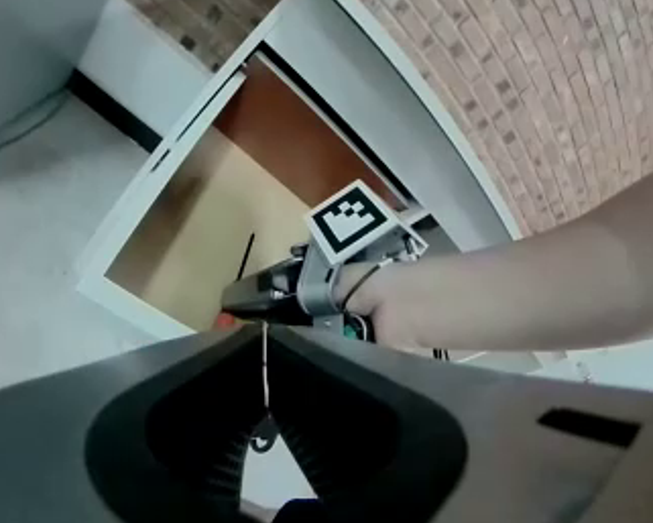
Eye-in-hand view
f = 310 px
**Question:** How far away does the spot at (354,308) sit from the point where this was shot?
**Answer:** 24.8 cm

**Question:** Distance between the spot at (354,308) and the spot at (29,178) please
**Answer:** 79.3 cm

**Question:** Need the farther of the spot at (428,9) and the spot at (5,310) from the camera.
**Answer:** the spot at (428,9)

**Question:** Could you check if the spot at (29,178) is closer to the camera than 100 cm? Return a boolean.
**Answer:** true

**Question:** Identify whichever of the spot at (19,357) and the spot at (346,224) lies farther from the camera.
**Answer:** the spot at (19,357)

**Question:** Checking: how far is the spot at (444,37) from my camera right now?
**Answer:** 68.9 cm

